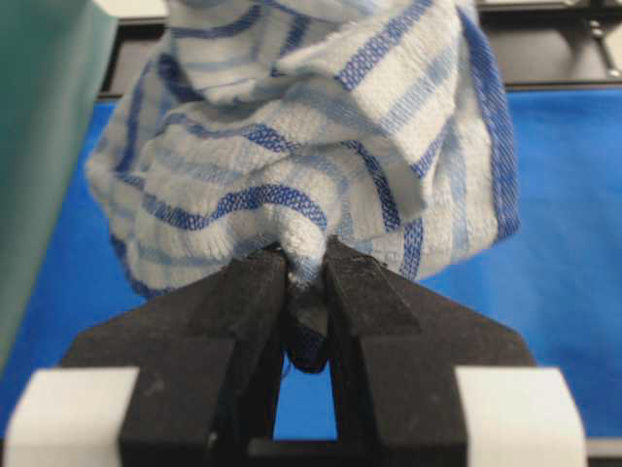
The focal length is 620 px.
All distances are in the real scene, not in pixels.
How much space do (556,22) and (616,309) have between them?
2.684 ft

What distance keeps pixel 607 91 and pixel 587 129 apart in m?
0.065

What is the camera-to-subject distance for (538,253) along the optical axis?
60.5 centimetres

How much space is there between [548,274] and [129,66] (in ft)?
1.907

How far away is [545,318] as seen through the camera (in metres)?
0.100

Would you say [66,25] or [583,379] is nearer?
[583,379]

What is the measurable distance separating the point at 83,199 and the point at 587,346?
675mm

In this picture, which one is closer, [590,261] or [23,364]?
[23,364]

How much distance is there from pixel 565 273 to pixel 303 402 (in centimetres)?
27.7

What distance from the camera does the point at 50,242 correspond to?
660 mm

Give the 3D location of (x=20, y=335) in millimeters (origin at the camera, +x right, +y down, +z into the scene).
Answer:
(-43, 16, 95)

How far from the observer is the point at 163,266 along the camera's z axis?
144mm

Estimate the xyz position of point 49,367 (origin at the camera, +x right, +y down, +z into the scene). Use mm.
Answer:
(-39, 21, 95)

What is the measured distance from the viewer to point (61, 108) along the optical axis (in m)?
0.700

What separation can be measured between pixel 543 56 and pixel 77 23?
576 mm

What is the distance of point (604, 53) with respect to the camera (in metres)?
0.771

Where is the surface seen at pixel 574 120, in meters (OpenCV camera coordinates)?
(0.315, -0.125, 0.707)

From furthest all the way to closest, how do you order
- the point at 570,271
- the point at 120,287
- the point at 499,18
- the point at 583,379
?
the point at 499,18 → the point at 570,271 → the point at 120,287 → the point at 583,379

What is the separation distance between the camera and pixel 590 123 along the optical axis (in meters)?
0.703

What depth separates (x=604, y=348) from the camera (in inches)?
3.52

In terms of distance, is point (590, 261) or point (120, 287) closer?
point (120, 287)

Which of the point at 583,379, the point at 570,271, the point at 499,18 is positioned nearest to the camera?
the point at 583,379

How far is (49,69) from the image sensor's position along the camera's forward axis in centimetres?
67.8
